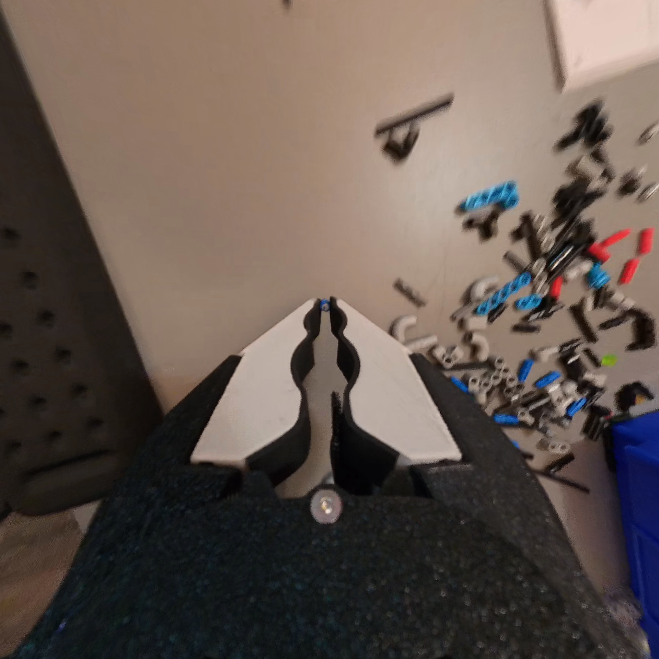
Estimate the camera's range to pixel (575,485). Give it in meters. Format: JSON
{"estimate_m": 0.208}
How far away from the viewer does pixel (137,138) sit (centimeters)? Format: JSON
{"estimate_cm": 15.5}
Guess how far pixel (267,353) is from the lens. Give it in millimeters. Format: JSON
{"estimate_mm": 96}
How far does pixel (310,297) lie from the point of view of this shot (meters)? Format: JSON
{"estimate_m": 0.177}
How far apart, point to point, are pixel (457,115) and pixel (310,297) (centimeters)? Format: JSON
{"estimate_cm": 13.9}
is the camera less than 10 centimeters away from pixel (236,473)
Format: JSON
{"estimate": true}
